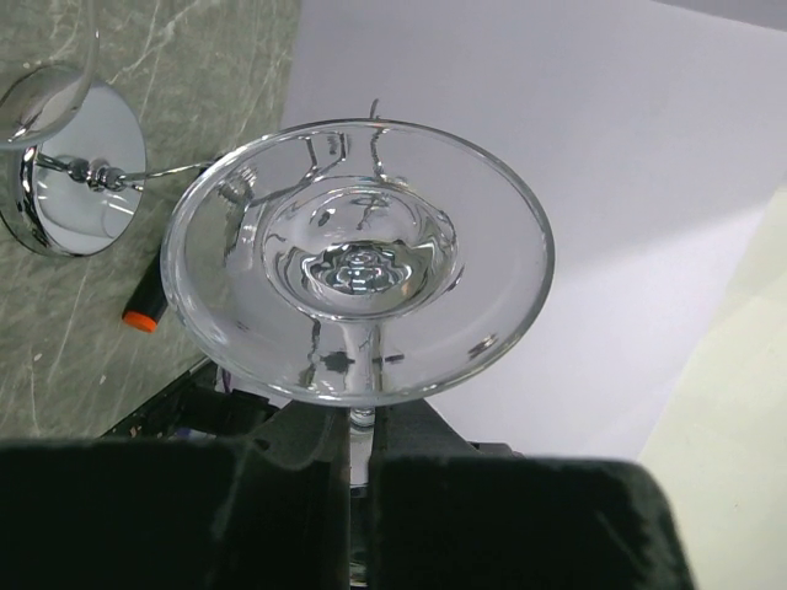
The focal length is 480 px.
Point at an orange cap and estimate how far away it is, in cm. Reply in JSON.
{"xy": [138, 320], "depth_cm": 51.0}
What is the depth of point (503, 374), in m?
1.010
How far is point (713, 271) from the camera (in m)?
0.897
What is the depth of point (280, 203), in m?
0.142
